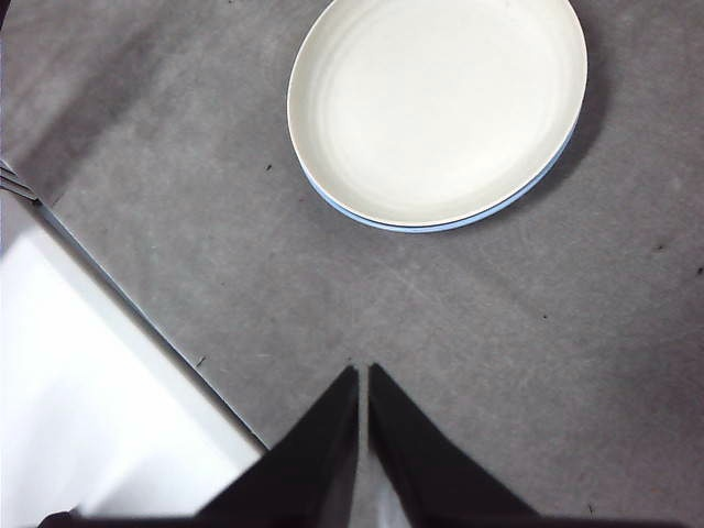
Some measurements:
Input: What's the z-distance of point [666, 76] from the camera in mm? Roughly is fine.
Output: 320 mm
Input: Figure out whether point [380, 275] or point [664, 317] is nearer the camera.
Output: point [664, 317]
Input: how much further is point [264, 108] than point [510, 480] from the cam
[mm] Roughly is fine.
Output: 124 mm
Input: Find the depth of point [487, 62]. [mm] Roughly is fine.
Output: 354 mm
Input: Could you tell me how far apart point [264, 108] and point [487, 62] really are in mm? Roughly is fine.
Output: 179 mm
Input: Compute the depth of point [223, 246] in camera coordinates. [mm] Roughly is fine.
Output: 385 mm
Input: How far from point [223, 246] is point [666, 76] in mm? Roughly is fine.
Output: 328 mm
